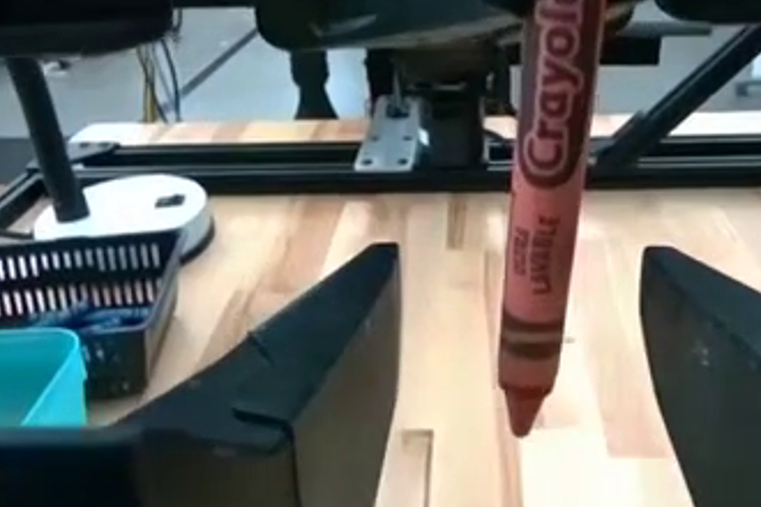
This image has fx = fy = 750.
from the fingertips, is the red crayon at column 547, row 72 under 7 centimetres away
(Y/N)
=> Y
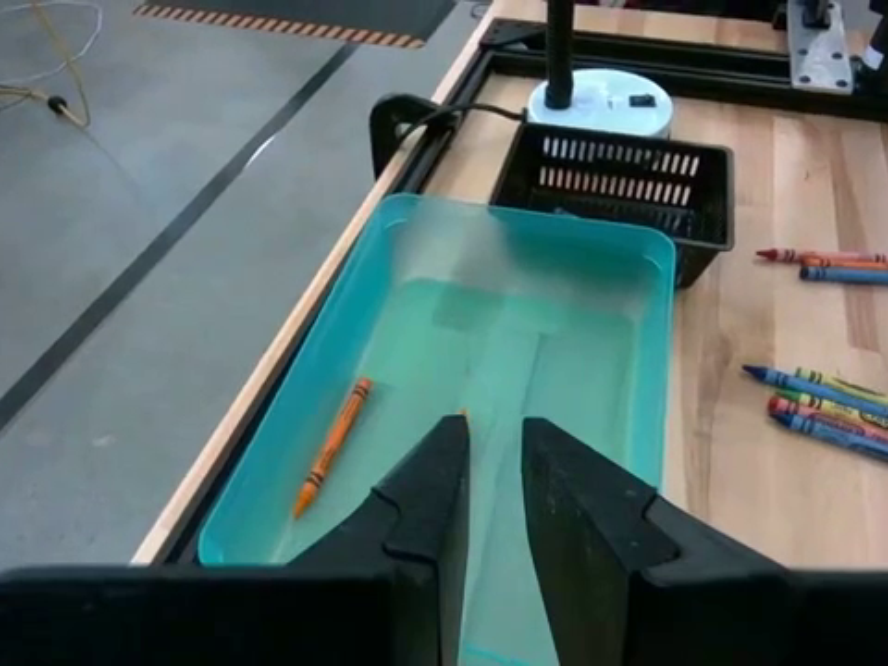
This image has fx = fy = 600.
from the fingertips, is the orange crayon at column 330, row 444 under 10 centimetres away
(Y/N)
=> N
